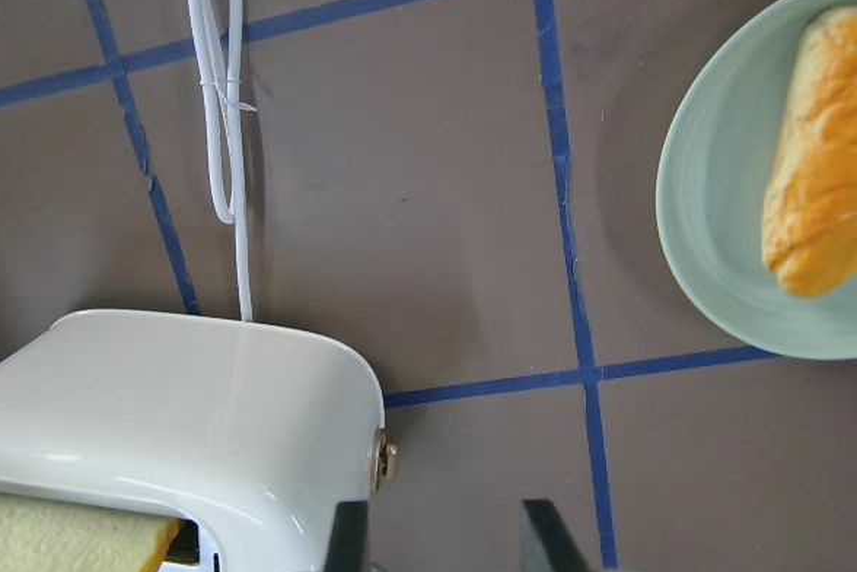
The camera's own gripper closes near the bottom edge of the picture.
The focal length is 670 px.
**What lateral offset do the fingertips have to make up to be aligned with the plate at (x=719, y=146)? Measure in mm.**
right by 160

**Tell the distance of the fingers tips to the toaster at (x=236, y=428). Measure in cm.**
18.8

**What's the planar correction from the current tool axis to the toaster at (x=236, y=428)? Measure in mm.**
left by 88; down by 20

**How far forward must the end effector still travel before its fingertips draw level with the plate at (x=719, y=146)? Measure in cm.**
20.8

